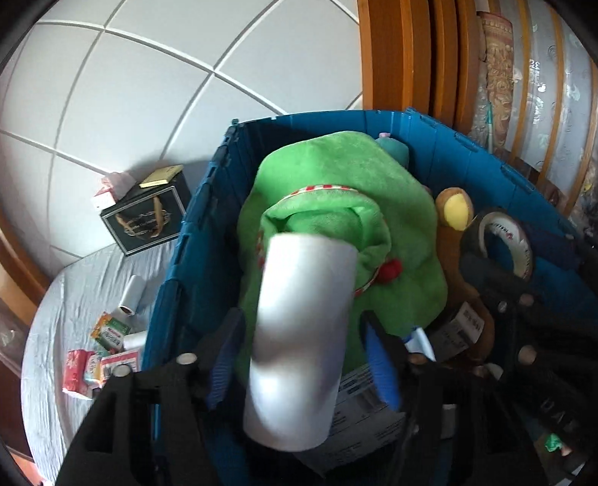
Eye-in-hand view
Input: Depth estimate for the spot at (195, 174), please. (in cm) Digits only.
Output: 68
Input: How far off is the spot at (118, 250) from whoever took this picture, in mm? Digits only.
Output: 650
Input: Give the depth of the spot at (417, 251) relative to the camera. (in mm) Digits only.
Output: 170
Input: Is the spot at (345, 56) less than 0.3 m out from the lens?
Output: no
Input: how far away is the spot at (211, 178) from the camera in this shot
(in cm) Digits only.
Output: 22
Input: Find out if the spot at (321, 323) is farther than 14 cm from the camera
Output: no
